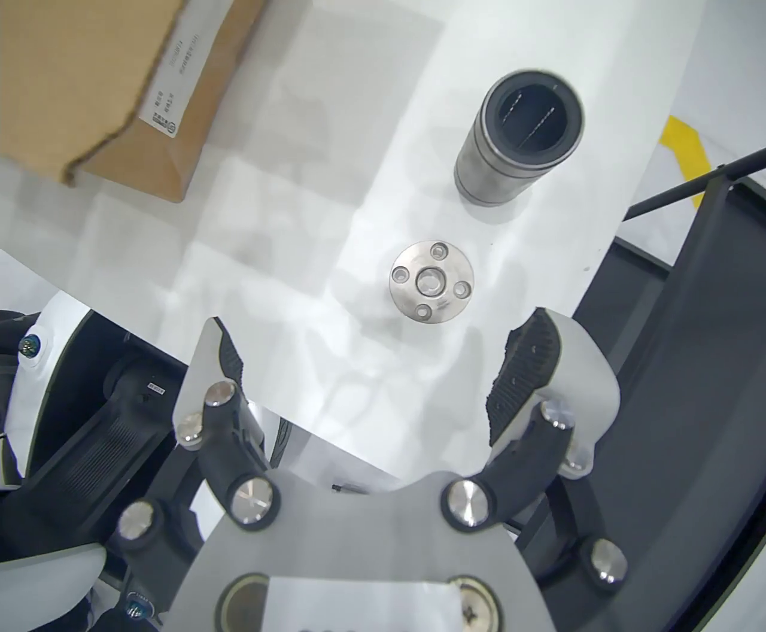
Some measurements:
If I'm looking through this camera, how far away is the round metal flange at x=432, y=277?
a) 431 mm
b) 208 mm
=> b
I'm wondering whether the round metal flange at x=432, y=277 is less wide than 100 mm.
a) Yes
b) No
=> a
